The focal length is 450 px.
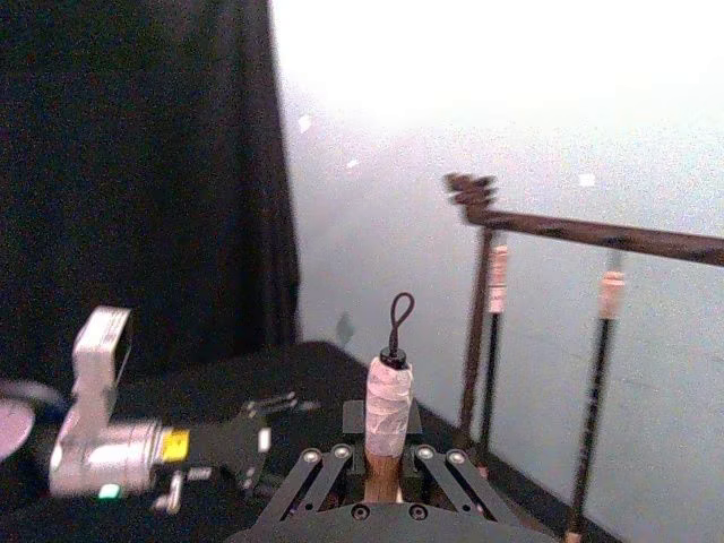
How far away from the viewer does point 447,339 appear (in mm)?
638

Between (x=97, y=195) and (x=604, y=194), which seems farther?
(x=97, y=195)

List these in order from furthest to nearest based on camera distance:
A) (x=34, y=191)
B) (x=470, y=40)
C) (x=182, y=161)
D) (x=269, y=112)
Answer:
1. (x=269, y=112)
2. (x=182, y=161)
3. (x=34, y=191)
4. (x=470, y=40)

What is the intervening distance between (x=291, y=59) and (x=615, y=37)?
0.656m

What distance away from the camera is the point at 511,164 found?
49.9cm

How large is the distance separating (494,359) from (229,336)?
0.775 meters

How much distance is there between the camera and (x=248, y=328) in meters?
1.029

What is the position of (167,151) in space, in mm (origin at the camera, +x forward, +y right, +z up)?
(867, -374, 237)

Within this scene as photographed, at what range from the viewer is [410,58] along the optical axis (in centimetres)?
60.8

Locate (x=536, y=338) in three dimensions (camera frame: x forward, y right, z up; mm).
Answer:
(509, 203, -77)

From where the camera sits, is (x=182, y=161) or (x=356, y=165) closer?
(x=356, y=165)

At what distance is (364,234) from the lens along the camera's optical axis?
77.4 cm

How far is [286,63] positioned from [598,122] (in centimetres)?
68.0

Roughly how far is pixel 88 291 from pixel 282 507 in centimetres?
86.5

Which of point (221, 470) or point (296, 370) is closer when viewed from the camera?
point (221, 470)

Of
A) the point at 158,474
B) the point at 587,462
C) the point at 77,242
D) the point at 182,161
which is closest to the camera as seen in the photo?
the point at 587,462

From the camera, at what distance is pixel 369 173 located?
2.408 ft

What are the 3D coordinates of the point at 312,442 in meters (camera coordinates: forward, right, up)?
(0.613, -0.064, -0.236)

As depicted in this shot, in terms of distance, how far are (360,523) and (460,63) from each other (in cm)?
55.1

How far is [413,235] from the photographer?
2.184ft

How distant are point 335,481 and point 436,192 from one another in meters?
0.527

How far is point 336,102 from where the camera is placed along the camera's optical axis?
77.8 centimetres

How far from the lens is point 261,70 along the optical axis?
92.8 centimetres
